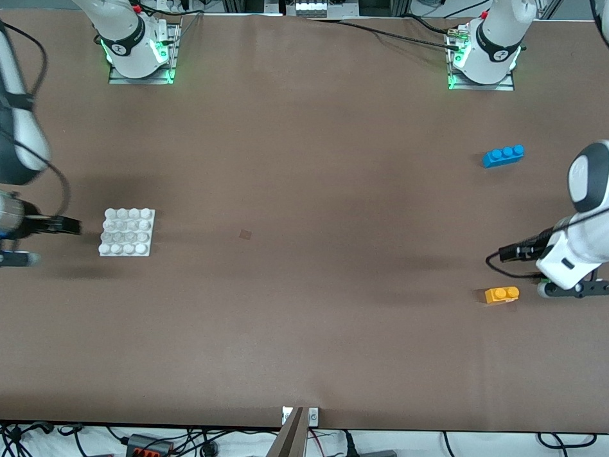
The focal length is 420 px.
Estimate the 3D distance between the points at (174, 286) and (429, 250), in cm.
66.4
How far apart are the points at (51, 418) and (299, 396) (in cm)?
57.4
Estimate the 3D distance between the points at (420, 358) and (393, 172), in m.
0.49
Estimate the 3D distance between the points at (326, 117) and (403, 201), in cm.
33.2
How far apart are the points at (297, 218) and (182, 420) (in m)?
0.56
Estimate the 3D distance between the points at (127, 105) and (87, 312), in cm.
60.7
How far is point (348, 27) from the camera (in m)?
1.31
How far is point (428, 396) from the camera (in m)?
0.98
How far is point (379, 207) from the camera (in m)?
1.14
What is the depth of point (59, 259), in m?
1.09
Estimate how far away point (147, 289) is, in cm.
106.1
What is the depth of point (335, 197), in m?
1.15
